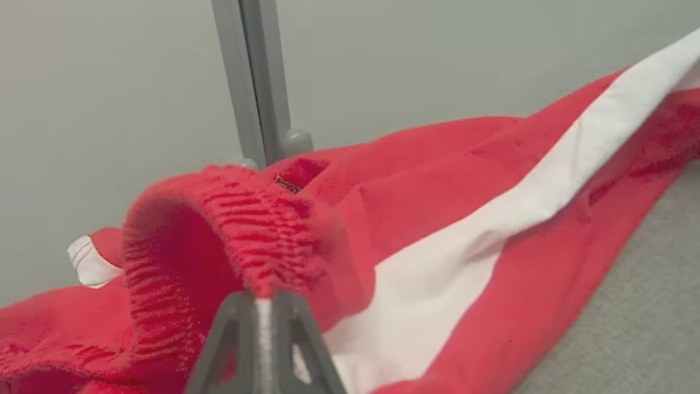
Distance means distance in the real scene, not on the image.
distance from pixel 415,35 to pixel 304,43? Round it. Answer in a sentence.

It's about 6 inches.

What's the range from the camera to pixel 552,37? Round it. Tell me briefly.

Close to 35 inches.

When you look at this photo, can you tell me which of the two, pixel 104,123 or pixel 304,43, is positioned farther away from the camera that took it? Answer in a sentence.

That would be pixel 304,43.

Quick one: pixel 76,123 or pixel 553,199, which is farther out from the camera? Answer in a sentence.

My answer is pixel 76,123.

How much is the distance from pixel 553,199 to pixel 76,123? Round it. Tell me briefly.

roughly 15 inches

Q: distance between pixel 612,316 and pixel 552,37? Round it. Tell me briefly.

Best guess: 30 inches.

